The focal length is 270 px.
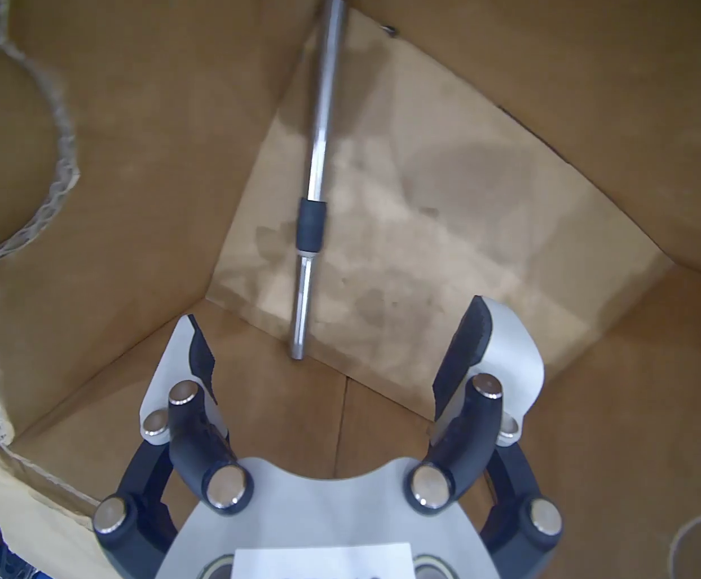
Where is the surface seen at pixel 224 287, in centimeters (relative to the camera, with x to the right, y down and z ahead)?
(-10.6, 0.1, 22.1)

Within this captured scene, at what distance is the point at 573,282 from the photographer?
20.5 centimetres

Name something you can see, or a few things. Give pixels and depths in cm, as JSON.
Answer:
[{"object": "metal rod", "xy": [314, 175], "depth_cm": 18.1}]

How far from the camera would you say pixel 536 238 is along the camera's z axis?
0.637ft

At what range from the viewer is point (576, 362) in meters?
0.229

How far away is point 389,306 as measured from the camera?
0.719 feet

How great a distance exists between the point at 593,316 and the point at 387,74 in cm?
23.3

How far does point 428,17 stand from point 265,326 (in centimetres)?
23.7

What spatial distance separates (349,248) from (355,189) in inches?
1.67

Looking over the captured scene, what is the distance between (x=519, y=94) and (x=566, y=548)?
0.942 ft

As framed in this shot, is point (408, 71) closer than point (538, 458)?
Yes

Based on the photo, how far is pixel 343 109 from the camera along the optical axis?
0.561 ft

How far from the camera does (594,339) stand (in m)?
0.222

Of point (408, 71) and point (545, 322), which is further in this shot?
point (545, 322)

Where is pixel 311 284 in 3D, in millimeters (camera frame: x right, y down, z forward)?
(-33, -1, 212)

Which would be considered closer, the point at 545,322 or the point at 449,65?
the point at 449,65

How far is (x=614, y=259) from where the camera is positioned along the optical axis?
7.76 inches

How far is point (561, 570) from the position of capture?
0.538ft
